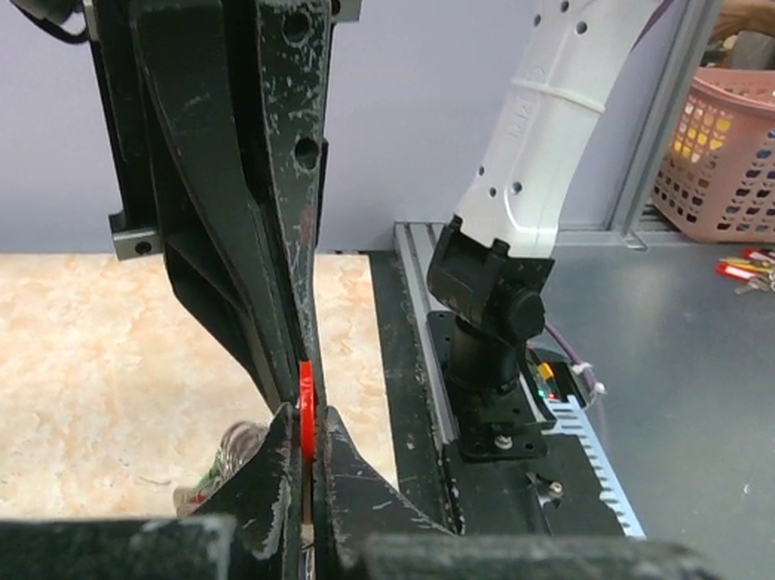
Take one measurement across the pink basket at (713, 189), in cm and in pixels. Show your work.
Actual size ≈ 22.3 cm
Edges: (713, 68), (713, 241)
Size in pixels = 241 - 68 = 173 px
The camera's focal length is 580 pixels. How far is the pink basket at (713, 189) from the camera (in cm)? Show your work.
Depth = focal length · actual size / size in pixels = 580 · 22.3 / 173 = 74.8 cm
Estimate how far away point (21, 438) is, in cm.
48.7
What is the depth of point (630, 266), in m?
0.693
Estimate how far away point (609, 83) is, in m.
0.369
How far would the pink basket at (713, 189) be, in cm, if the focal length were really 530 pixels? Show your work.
Depth = focal length · actual size / size in pixels = 530 · 22.3 / 173 = 68.3 cm
